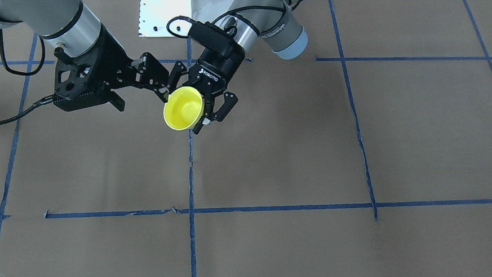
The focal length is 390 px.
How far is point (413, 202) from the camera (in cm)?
86.4
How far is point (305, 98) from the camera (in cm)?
96.7
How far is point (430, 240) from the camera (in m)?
0.835
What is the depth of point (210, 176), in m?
0.871
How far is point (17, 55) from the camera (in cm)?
97.8
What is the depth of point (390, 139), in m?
0.927
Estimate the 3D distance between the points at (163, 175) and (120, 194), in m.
0.102
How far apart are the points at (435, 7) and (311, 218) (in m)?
0.760
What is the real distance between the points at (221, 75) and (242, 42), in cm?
7.2
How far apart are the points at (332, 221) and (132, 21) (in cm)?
72.5
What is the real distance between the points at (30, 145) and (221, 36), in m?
0.497
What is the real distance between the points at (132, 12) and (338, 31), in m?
0.566
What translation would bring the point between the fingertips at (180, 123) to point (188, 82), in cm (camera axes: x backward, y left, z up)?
1.6, -1.7, 7.6
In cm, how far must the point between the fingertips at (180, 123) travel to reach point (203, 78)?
9.7
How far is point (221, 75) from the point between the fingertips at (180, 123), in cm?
12.0
